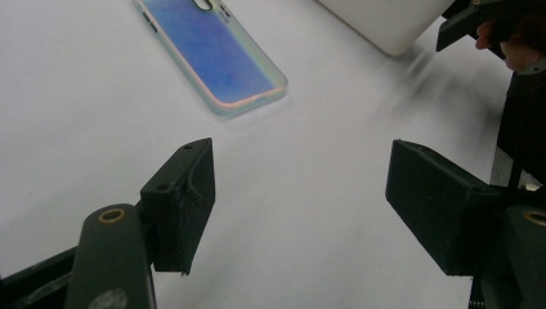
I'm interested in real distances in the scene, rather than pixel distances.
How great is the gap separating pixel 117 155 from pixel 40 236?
0.055 m

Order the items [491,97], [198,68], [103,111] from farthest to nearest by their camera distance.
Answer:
[491,97], [198,68], [103,111]

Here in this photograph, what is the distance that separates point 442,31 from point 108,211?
0.961ft

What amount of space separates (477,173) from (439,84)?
12.3cm

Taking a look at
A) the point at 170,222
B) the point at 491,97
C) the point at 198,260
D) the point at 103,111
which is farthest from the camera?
the point at 491,97

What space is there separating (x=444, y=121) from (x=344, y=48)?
137mm

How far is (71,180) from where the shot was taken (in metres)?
0.154

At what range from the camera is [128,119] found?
0.602 feet

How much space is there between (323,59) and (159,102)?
0.172 m

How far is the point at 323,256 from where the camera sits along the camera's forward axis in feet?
0.591

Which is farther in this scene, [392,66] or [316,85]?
[392,66]

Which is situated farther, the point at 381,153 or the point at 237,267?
the point at 381,153

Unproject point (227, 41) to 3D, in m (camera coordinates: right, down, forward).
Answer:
(-0.041, -0.102, 0.252)

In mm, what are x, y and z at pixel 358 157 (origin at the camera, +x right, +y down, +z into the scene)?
(72, 2, 235)

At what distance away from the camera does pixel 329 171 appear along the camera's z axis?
0.217 metres

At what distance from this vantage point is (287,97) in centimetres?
24.3

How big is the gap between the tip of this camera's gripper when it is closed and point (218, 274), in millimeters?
87

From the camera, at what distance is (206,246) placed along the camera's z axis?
160 mm

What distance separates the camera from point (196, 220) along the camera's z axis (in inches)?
3.32

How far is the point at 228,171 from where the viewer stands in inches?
7.41

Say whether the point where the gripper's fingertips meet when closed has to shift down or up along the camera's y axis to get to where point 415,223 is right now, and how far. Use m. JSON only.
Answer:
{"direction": "down", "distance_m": 0.020}

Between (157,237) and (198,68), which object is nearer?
(157,237)

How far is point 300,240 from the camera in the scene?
18.1cm

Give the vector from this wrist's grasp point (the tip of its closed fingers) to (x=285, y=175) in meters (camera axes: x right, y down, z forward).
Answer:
(-0.001, 0.013, 0.090)

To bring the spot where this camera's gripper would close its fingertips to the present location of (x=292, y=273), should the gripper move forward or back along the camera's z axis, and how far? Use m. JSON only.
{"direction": "forward", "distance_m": 0.057}

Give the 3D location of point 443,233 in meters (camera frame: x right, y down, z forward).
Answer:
(0.047, 0.022, 0.077)

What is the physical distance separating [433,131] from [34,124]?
1.085 feet
